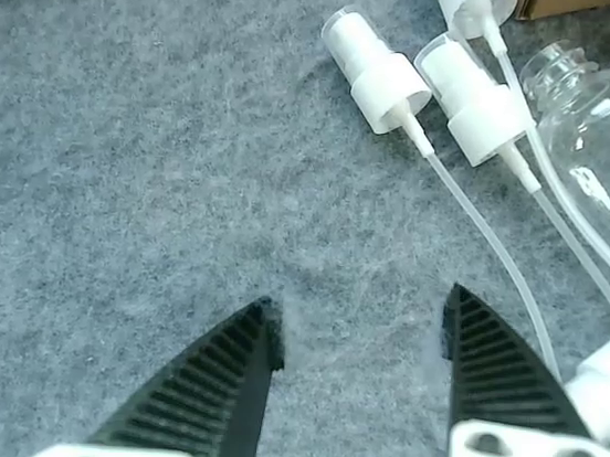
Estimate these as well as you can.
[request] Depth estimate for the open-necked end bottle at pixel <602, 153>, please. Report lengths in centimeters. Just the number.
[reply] 15.6
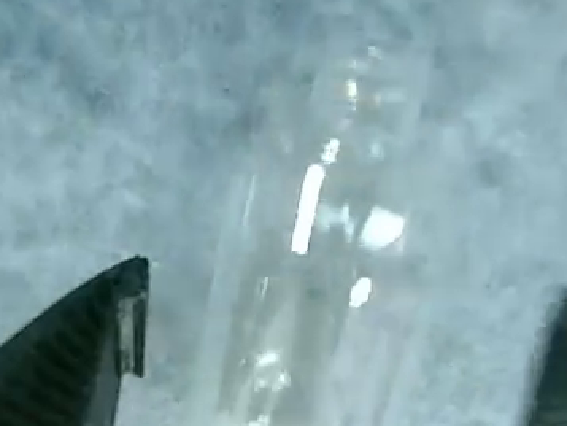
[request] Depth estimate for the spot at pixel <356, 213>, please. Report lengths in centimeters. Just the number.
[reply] 15.6
